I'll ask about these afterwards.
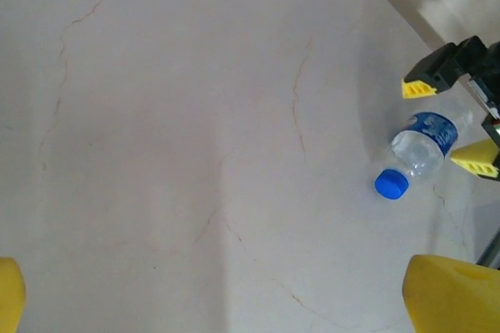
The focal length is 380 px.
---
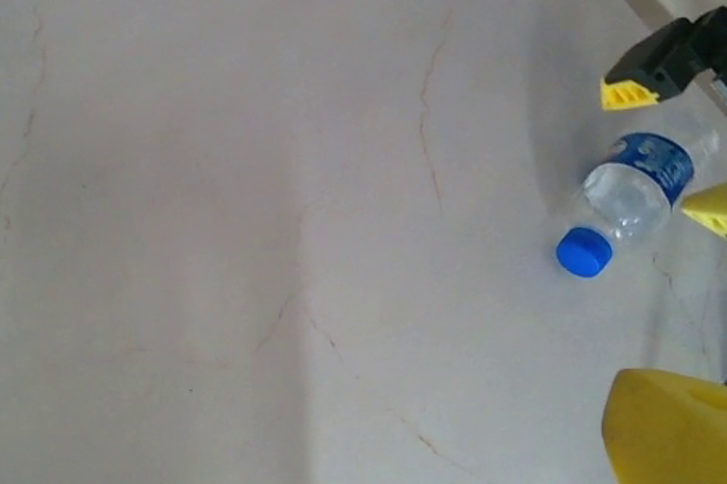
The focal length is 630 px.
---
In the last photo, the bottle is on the right.
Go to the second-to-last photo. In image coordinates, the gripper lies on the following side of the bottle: left.
